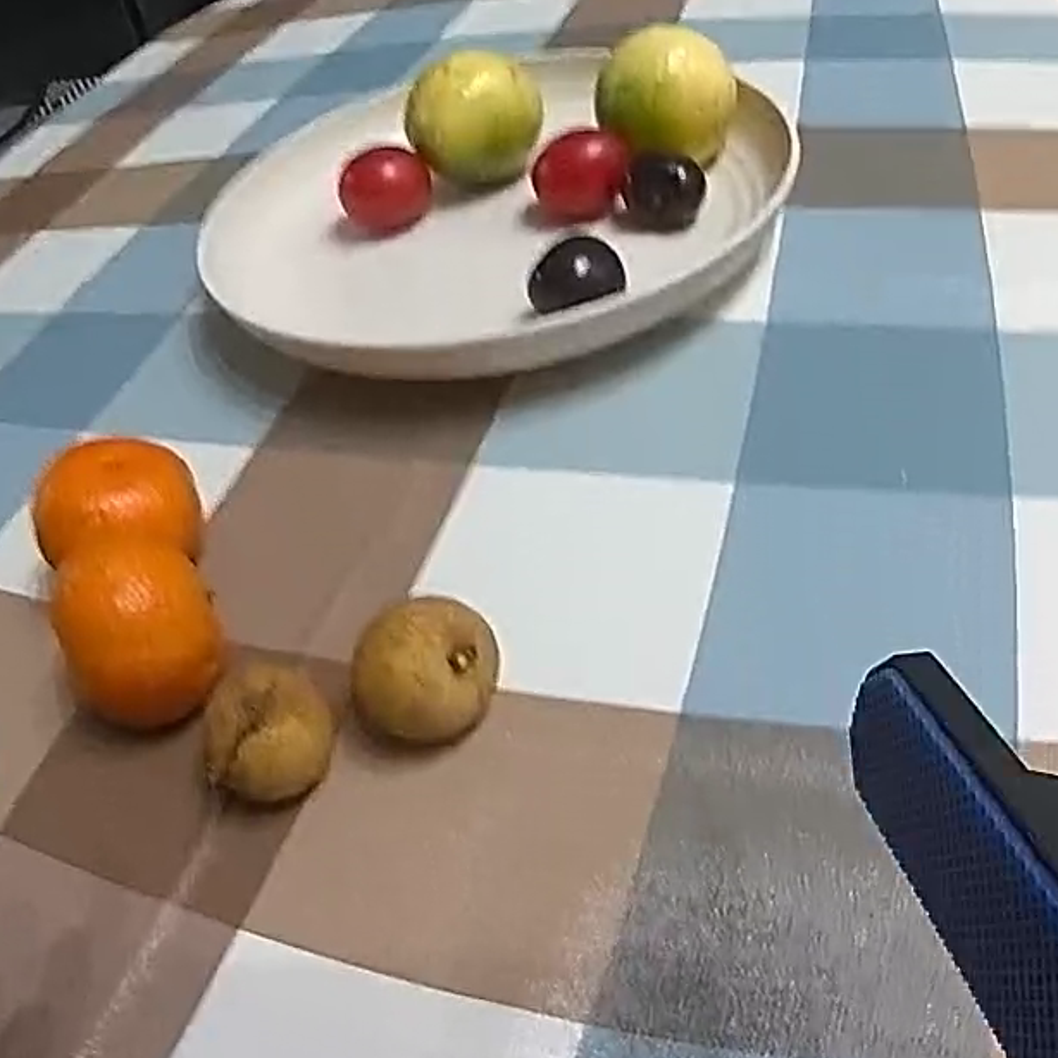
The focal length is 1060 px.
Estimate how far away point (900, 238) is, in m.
0.299
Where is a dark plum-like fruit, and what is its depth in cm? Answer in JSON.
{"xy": [574, 271], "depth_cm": 28.4}
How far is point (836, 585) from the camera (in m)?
0.205
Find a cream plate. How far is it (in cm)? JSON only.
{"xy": [421, 302], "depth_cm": 32.7}
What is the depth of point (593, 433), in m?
0.264
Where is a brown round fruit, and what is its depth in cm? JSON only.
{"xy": [421, 667], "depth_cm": 18.6}
